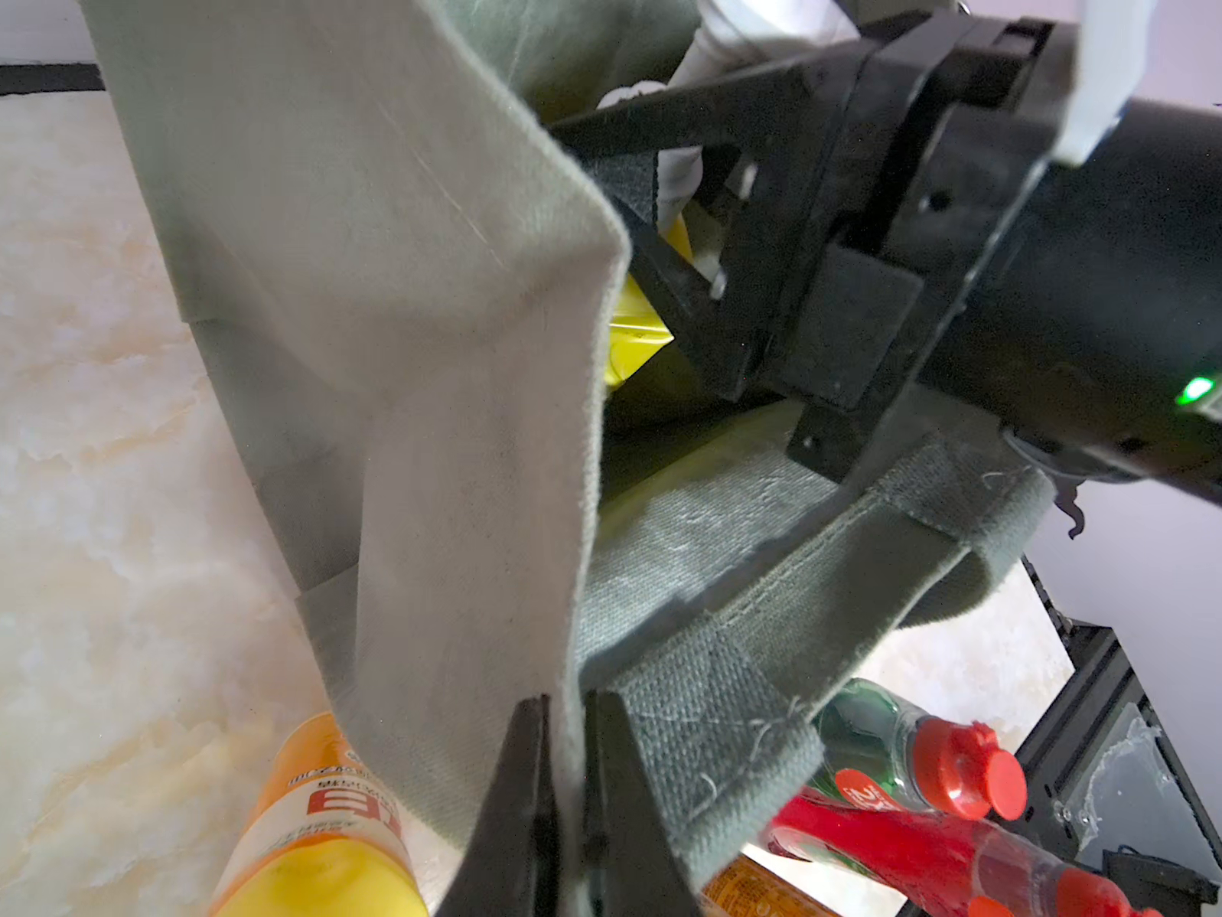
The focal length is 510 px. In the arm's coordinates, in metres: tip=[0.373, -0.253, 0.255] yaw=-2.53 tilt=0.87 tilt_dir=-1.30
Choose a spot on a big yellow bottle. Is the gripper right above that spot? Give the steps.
Big yellow bottle: at (317, 863)
Going straight down, the gripper lands at: (414, 664)
Offset right in the picture ~ -0.041 m
Offset up in the picture ~ -0.030 m
Picture right, in the arm's axes = (cos(yaw), sin(yaw)) = (cos(-2.53), sin(-2.53)) = (-0.819, -0.574)
Picture up, in the arm's axes = (-sin(yaw), cos(yaw)) = (0.574, -0.819)
Move = offset right * picture right + offset up * picture up = -0.041 * (-0.819, -0.574) + (-0.030) * (0.574, -0.819) = (0.016, 0.048) m
New position = tip + move = (0.373, -0.253) + (0.016, 0.048) = (0.389, -0.205) m
Distance to move = sqrt(0.016**2 + 0.048**2) = 0.051 m
Lined up (within 0.02 m)? 0.051 >= 0.02, so no
